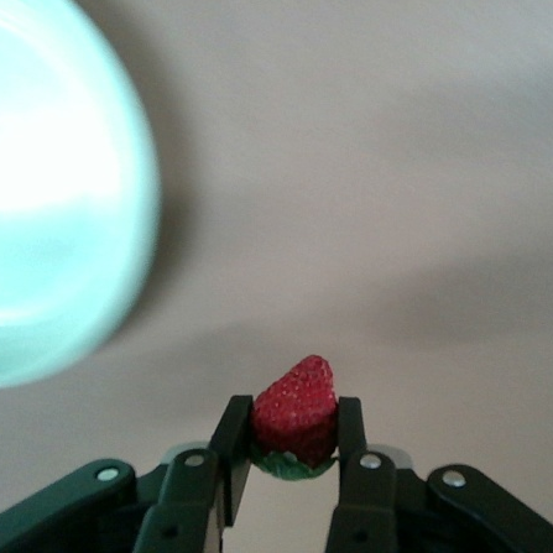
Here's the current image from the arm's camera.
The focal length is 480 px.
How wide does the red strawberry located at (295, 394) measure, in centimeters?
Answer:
Maybe 2.6 cm.
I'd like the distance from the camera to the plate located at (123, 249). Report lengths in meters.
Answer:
The camera is 0.212 m from the plate located at (123, 249).
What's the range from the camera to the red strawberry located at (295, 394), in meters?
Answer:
Roughly 0.147 m from the viewpoint.
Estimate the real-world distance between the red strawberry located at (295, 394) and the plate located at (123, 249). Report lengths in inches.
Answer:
Estimated: 4.4 in.
